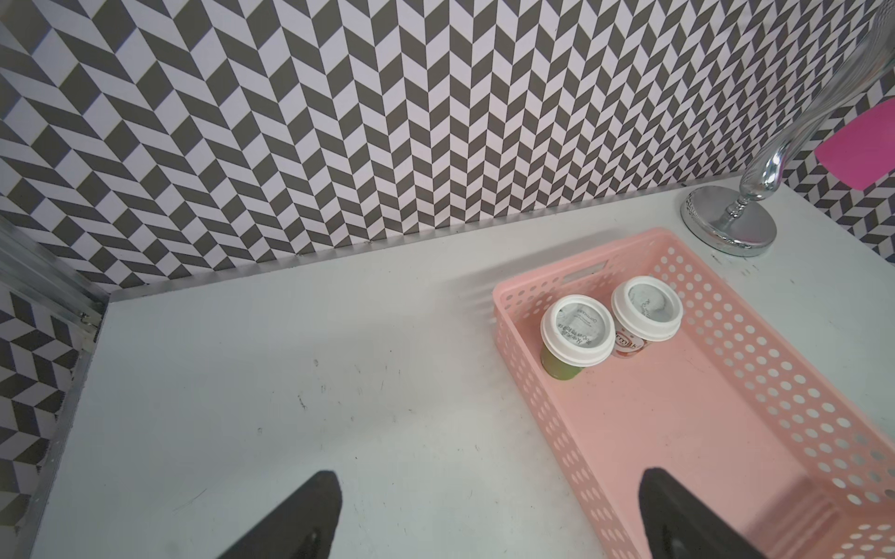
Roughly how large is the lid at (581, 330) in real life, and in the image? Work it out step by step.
True size: about 6.9 cm
Edges: (541, 330), (614, 330)
Size in the image = 614 - 541 = 73 px
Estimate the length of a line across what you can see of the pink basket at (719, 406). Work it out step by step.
True size: about 25.8 cm
Edges: (572, 487), (808, 362)
Size in the image = sqrt((808 - 572)^2 + (487 - 362)^2) = 267 px
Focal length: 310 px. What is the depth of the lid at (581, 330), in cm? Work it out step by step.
Depth = focal length * true size / size in the image = 310 * 6.9 / 73 = 29.3 cm
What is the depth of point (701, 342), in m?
0.393
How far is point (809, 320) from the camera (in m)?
0.448
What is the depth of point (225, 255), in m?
0.414
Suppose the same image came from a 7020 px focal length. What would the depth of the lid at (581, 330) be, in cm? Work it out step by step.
Depth = focal length * true size / size in the image = 7020 * 6.9 / 73 = 663.5 cm
